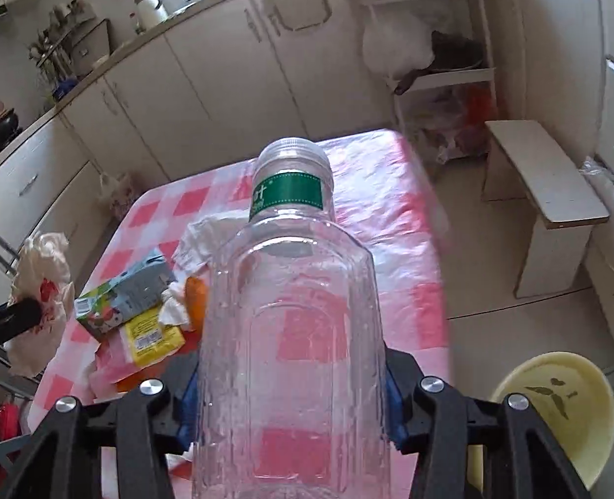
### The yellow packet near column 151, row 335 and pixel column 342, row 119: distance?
108.0 centimeters

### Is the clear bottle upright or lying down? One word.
Upright

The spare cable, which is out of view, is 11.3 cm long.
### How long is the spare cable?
11.3 cm

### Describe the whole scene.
A clear bottle with a green band around its neck stands in the foreground, in front of a table with a pink and white checked cover. Crumpled white tissue, a carton and colourful packaging lie on the table. Pale cabinets line the wall behind, with a low bench and a pale yellow bucket or bowl on the tiled floor to the right.

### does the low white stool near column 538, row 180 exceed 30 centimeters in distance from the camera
Yes

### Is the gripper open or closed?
The gripper is open, with its jaws apart on either side of the bottle.

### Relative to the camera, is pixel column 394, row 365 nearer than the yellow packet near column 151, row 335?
Yes

